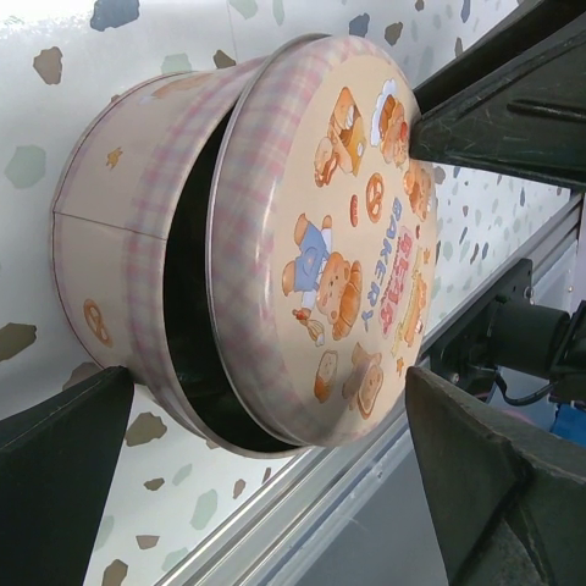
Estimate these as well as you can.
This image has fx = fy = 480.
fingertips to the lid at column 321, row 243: 4.5cm
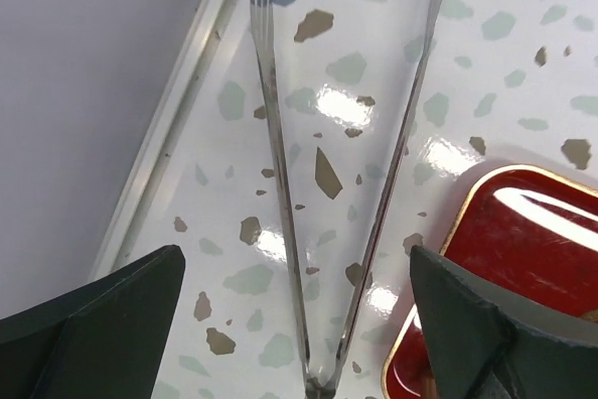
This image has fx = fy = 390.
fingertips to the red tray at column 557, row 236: 17.0cm
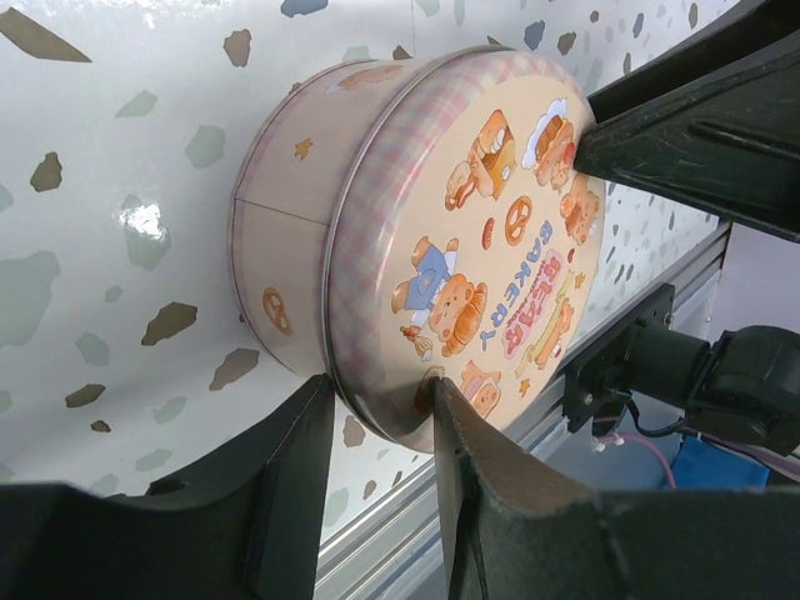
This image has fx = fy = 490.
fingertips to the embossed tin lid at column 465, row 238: 5.1cm
